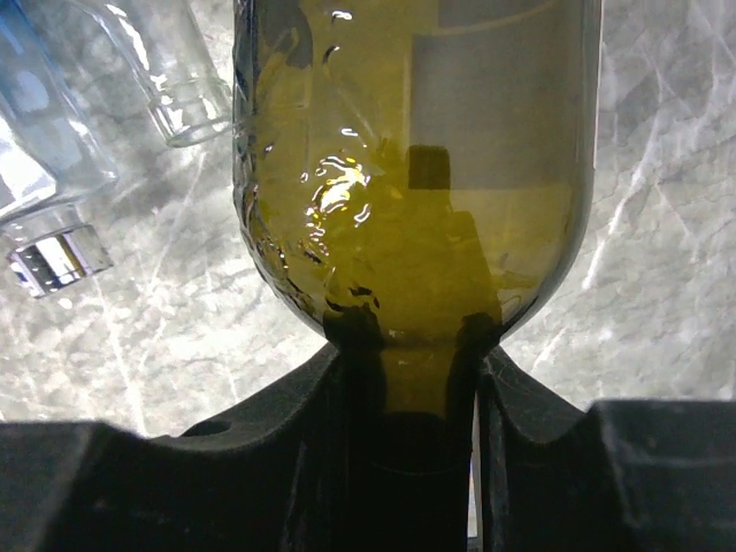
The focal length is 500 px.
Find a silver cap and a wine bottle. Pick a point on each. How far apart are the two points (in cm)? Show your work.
Silver cap: pixel (60, 258), depth ~ 21.3 cm
Wine bottle: pixel (415, 102), depth ~ 9.6 cm
Offset across the image ~ 16.2 cm
Depth offset = 21.3 - 9.6 = 11.7 cm
Straight-line distance = sqrt(offset across the image**2 + depth offset**2) = sqrt(16.2**2 + 11.7**2) = 20.0 cm
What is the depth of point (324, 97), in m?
0.10
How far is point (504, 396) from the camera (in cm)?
8.8
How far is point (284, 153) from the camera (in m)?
0.10
